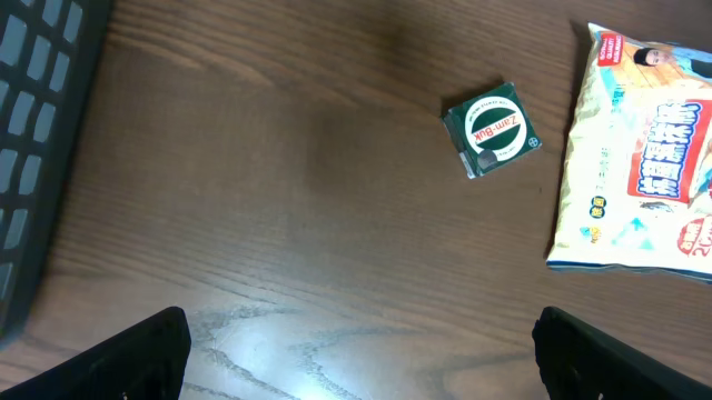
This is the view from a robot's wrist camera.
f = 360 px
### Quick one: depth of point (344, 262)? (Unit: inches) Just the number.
12.2

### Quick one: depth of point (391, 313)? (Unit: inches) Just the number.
12.2

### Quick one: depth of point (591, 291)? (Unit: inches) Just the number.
13.1

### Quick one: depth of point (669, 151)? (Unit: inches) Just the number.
11.5

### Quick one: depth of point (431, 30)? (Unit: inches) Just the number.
13.0

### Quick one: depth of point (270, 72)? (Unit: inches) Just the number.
12.3

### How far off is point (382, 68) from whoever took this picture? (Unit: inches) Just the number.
12.7

